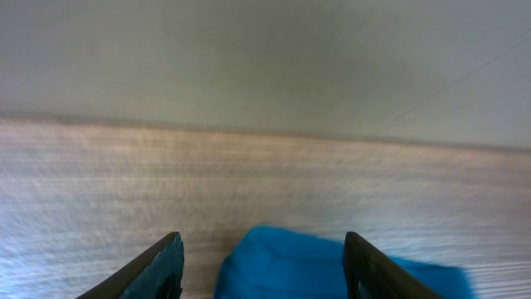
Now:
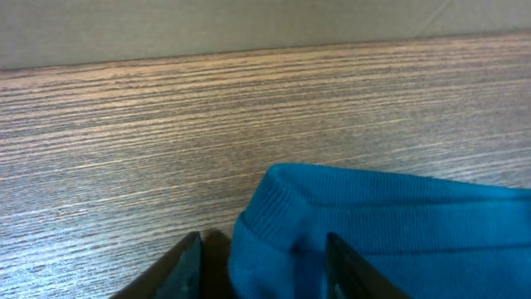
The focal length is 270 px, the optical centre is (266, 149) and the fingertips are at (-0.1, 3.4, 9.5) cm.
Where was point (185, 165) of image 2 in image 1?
[187, 215]
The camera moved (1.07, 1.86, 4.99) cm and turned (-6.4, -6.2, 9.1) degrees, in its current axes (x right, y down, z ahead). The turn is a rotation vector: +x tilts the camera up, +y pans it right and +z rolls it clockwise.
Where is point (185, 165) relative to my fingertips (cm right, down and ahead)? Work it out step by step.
In image 1: (187, 215)
Lens distortion: small
Corrected for the turn = (187, 215) rotated by (6.4, 6.2, -9.1) degrees = (228, 192)
Disparity in x = 228 − 185 = 43 px
Pixels from centre = 228 − 266 = -38 px
Depth = (focal length × move right − pixels from centre × move ahead) ÷ disparity = (270 × 1.07 − (-38) × 4.99) ÷ 43 = (288.9 − (-189.62)) ÷ 43 = 478.52 ÷ 43 = 11.1 cm
Right of the camera = (x − centre x) × depth ÷ focal length = (185 − 266) × 11.1 ÷ 270 = -3.3 cm
Down from the camera = (y − centre y) × depth ÷ focal length = (165 − 149) × 11.1 ÷ 270 = 0.7 cm
Offset = (right, down, depth) − fingertips = (-3.3, 0.7, 11.1) − (-0.1, 3.4, 9.5) = (-3.2, -2.7, 1.6) cm
If I closed now, would that point be between the fingertips? no
